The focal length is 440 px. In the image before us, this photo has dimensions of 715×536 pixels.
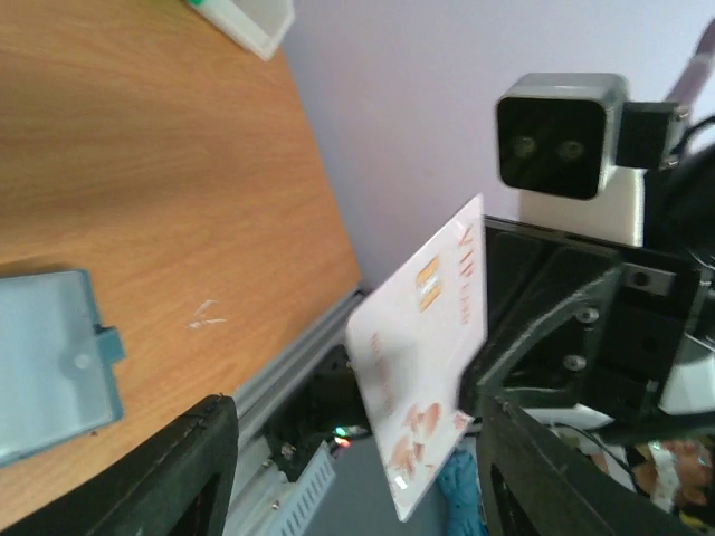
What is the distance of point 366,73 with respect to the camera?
2.250ft

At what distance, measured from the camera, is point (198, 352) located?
38.4 centimetres

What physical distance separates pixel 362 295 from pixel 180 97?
41.2 cm

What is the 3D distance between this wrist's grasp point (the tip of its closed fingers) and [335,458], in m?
0.473

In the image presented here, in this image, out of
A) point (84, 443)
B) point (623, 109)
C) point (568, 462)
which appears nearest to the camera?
point (568, 462)

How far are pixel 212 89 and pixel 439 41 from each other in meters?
0.348

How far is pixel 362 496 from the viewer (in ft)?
1.840

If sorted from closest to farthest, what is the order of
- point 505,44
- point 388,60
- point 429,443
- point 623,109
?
point 429,443
point 623,109
point 505,44
point 388,60

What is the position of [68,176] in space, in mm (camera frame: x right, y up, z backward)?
(-208, 64, -315)

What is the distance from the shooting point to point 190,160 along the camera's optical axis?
0.435 meters

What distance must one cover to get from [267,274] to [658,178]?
385 mm

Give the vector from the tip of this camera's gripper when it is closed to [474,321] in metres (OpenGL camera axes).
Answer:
(0.036, 0.017, -0.038)

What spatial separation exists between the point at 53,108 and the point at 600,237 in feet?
1.202

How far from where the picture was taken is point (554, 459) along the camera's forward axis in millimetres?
65

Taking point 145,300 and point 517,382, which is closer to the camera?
point 517,382

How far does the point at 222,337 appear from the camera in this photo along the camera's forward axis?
416 millimetres

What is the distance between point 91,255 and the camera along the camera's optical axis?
0.316 metres

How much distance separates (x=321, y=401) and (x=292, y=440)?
5.5cm

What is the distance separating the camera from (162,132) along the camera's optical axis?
16.12 inches

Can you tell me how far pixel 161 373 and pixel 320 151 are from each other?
0.491 m

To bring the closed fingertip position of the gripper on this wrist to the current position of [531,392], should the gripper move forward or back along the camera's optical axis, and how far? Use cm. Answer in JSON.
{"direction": "forward", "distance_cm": 6.0}

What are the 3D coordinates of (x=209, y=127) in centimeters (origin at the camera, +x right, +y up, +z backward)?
(-15.8, 14.9, -47.5)

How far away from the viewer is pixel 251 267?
0.482 m

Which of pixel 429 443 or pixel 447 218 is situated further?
pixel 447 218

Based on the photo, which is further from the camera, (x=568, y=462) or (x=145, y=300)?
(x=145, y=300)

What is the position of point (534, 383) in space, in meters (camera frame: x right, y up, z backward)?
(0.067, -0.044, -0.161)

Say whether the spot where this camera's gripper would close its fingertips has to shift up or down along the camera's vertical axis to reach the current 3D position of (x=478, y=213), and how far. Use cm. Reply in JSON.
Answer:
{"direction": "up", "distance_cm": 4.8}
